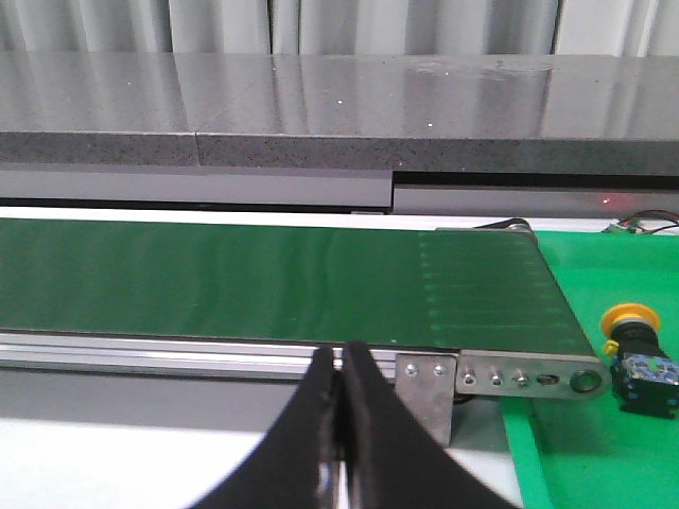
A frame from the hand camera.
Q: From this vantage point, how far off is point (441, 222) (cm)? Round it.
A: Maybe 59 centimetres.
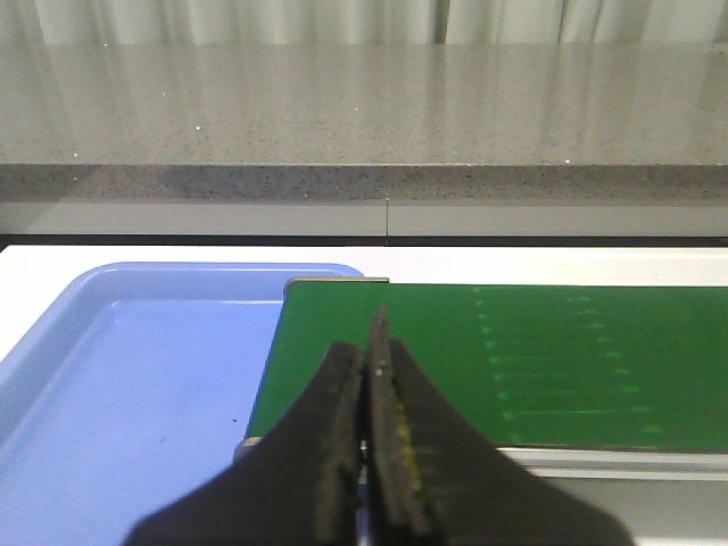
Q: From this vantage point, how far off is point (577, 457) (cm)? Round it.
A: Maybe 29 centimetres.
